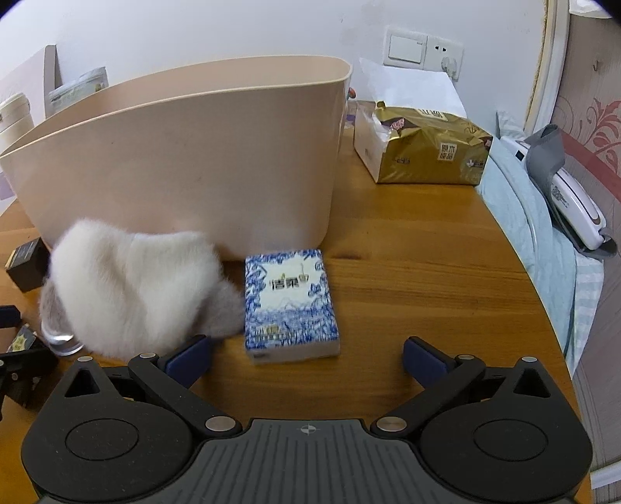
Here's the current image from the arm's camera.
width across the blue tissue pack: 4.5 centimetres
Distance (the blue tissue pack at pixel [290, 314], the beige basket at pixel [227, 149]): 8.5 centimetres
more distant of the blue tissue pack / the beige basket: The blue tissue pack
